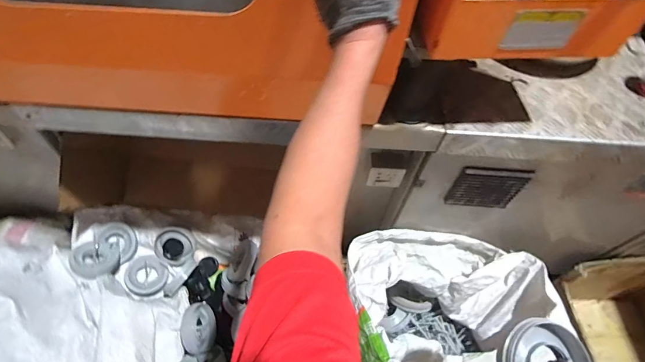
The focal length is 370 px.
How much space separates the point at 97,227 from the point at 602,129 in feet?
4.73

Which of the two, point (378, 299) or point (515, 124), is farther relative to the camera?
point (378, 299)

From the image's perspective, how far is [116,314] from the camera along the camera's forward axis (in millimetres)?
1012

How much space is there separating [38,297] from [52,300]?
0.04m

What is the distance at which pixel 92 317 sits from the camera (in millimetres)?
1043

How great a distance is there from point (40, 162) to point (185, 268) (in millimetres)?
624

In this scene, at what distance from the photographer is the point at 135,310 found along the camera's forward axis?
1.05 meters

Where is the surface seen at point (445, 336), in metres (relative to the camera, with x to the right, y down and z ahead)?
(0.348, 0.445, 1.118)

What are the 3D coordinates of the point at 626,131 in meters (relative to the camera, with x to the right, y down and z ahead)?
(0.585, -0.097, 0.753)

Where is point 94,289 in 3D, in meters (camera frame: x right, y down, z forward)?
(-0.669, 0.317, 1.060)

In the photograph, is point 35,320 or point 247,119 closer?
point 247,119

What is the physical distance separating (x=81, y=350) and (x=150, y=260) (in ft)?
1.03

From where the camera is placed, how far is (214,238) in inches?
49.97

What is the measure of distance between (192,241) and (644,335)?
161.0 cm

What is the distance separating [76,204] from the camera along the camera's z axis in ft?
3.25

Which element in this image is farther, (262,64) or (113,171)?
(113,171)

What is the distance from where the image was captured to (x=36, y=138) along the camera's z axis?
3.031 ft

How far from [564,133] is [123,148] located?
1.19 meters

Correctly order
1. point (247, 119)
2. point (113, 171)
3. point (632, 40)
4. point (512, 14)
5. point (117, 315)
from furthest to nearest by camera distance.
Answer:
1. point (113, 171)
2. point (117, 315)
3. point (632, 40)
4. point (247, 119)
5. point (512, 14)

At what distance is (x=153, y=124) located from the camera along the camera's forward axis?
743mm

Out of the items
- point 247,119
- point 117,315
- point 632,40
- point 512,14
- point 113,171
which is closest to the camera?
point 512,14

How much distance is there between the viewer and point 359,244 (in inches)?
43.27

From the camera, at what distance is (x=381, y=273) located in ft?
3.15
